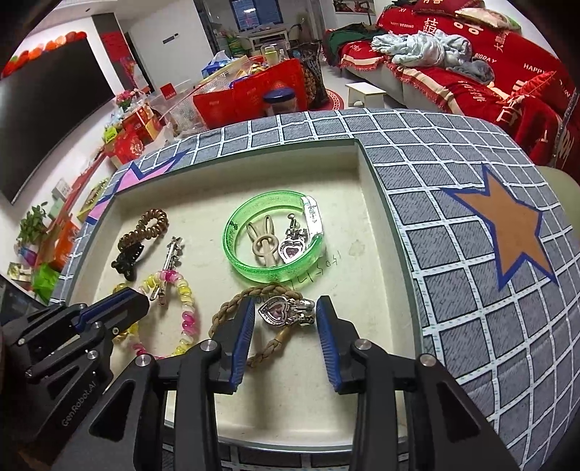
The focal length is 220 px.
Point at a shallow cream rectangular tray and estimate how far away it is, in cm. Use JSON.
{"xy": [285, 404], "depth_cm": 10.3}
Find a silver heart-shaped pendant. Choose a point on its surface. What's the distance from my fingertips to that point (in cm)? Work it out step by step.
Where the fingertips would meet: at (285, 309), depth ≈ 12.9 cm
Silver heart-shaped pendant: at (274, 311), depth ≈ 12.8 cm
Forward = object depth - fingertip depth = 12.8 - 12.9 = -0.1 cm
Right of the fingertips ≈ -0.6 cm
Down from the fingertips ≈ 0.1 cm
Distance = √(forward² + right² + down²) = √((-0.1)² + (-0.6)² + 0.1²) = 0.6 cm
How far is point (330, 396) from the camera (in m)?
0.102
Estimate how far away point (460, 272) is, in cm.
12.2
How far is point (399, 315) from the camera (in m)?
0.107
